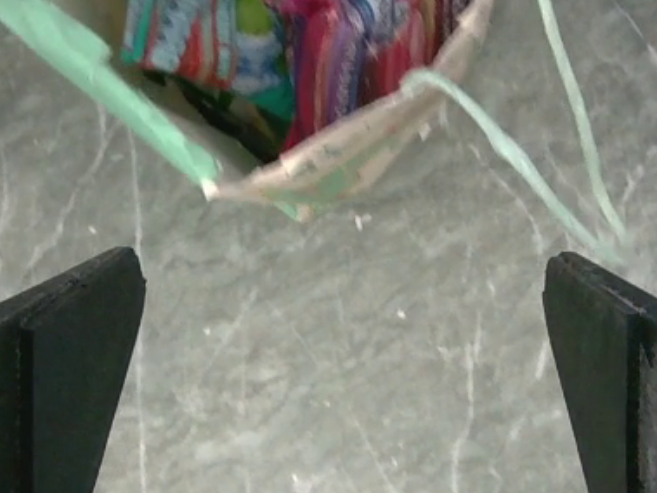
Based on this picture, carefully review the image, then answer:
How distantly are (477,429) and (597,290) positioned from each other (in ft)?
1.187

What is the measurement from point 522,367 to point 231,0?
29.6cm

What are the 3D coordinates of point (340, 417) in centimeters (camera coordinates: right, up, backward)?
(0.9, -11.5, -47.4)

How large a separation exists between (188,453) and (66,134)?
239 mm

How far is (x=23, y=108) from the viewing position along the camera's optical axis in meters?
0.490

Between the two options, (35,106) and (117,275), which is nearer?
(117,275)

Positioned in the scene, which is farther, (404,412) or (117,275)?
(404,412)

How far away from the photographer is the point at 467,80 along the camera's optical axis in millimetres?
441

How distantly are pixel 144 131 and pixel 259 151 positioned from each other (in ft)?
0.662

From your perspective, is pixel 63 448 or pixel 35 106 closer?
pixel 63 448

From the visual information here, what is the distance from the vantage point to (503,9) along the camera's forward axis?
1.420 ft

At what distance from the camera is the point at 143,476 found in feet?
1.640

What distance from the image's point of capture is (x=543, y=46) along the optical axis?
431 millimetres

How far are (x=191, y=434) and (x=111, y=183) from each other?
0.184m

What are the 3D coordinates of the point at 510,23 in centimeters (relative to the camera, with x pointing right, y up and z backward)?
(12.0, 14.7, -43.3)

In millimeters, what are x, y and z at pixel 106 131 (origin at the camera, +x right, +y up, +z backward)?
(-156, 81, -482)

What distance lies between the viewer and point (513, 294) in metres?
0.448

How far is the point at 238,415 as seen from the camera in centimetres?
48.5

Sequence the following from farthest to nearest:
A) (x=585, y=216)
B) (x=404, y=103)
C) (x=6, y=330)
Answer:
(x=585, y=216), (x=404, y=103), (x=6, y=330)

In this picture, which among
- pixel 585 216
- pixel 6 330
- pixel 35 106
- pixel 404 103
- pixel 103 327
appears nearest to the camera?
pixel 6 330

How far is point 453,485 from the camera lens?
466mm

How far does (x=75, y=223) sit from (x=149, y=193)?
0.059 m

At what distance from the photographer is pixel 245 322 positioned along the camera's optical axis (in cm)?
47.9
